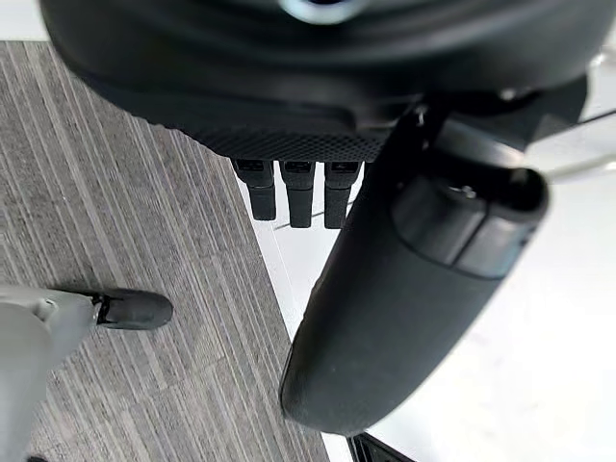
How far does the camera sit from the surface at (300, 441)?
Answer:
70.8cm
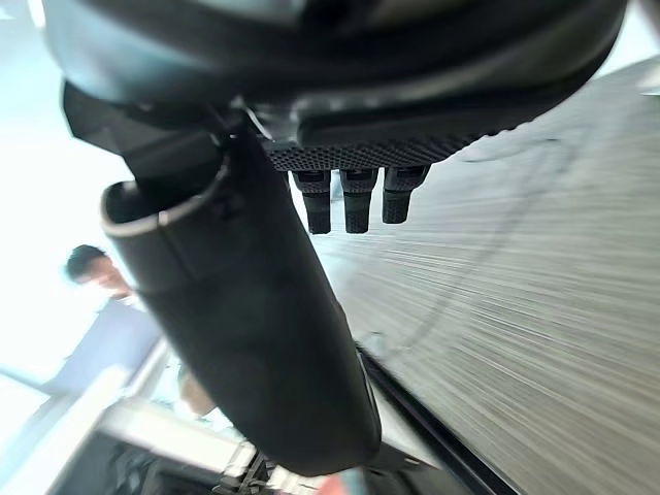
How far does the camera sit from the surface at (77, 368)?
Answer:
105.0cm
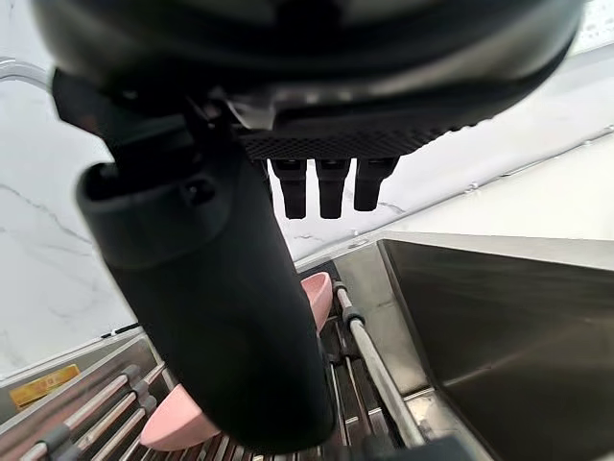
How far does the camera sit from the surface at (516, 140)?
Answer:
50.2cm
